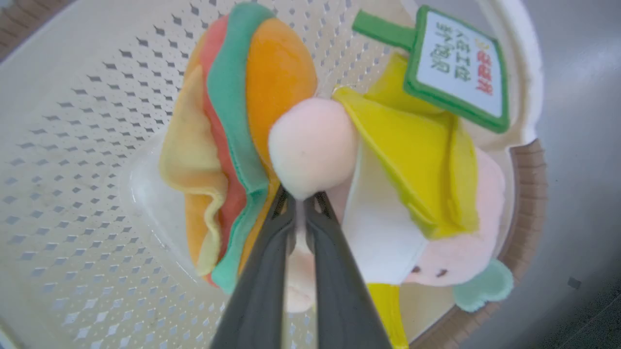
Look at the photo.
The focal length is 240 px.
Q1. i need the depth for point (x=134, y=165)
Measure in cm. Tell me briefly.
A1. The range from the camera to point (x=134, y=165) is 24.2 centimeters.

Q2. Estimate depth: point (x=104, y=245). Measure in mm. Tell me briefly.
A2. Point (x=104, y=245) lies at roughly 197 millimeters from the camera.

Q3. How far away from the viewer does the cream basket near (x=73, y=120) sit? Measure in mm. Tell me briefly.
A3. Seen from the camera, the cream basket near (x=73, y=120) lies at a depth of 165 millimeters.

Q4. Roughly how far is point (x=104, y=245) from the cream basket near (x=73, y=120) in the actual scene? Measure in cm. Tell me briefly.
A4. distance from point (x=104, y=245) to the cream basket near (x=73, y=120) is roughly 10.5 centimeters

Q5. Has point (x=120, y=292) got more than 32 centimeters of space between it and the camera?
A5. no

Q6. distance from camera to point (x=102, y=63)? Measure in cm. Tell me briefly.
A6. Seen from the camera, point (x=102, y=63) lies at a depth of 14.4 centimeters.

